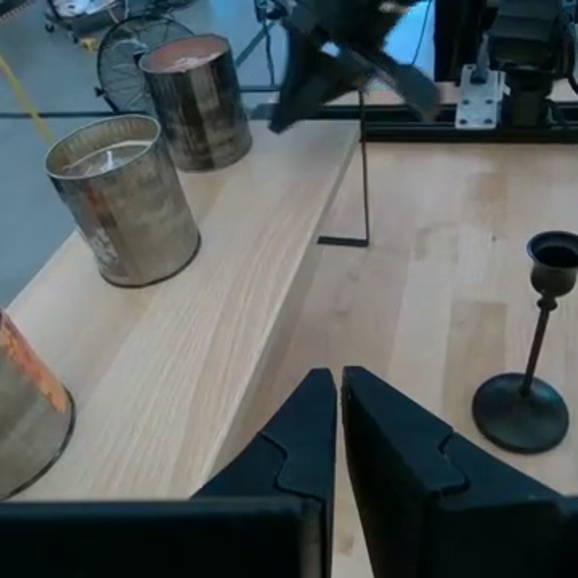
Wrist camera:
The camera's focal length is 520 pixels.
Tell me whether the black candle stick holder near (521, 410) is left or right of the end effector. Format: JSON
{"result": "right"}
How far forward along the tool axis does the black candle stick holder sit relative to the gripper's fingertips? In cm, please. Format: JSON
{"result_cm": 24.1}
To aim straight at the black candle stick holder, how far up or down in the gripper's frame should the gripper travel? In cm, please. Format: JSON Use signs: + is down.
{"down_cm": 16.0}
